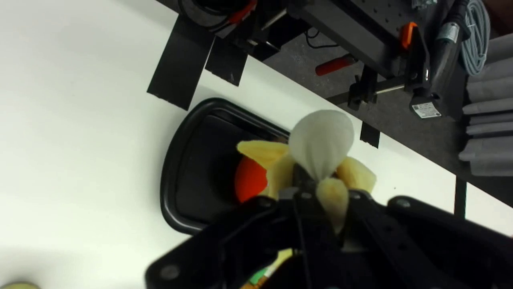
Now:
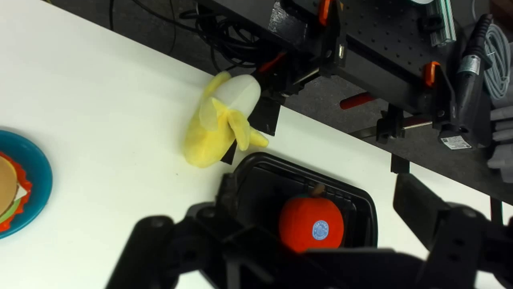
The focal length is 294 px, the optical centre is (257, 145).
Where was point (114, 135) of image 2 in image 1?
[48, 60]
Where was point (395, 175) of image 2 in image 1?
[363, 143]
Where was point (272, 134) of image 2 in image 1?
[236, 84]
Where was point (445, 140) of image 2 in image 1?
[416, 108]
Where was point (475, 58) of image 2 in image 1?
[454, 25]
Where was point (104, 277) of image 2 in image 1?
[28, 216]
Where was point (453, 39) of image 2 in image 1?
[434, 1]
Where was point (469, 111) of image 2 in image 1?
[443, 79]
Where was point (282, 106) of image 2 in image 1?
[249, 56]
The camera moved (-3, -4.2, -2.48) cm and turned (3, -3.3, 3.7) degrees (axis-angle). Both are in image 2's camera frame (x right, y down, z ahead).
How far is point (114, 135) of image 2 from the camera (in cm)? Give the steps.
In image 1: (48, 60)
Lens distortion: small
Without the rotation = (48, 60) rotated by (-3, 3.3, -3.7) degrees = (71, 92)
Disparity in x = 71 - 114 = -43 px
Pixels from centre = 71 - 257 = -186 px
Depth = (focal length × move right - pixels from centre × move ahead) / disparity = (294 × (-3) - (-186) × (-2.48)) / (-43) = (-882 - 461.28) / (-43) = -1343.28 / (-43) = 31.2 cm
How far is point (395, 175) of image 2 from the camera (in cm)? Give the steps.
In image 1: (363, 143)
Lens distortion: small
Without the rotation = (363, 143) rotated by (-3, 3.3, -3.7) degrees = (383, 151)
Disparity in y = 151 - 175 = -24 px
Pixels from centre = 151 - 145 = 6 px
Depth = (focal length × move down - pixels from centre × move ahead) / disparity = (294 × (-4.2) - 6 × (-2.48)) / (-24) = (-1234.8 - (-14.88)) / (-24) = -1219.92 / (-24) = 50.8 cm
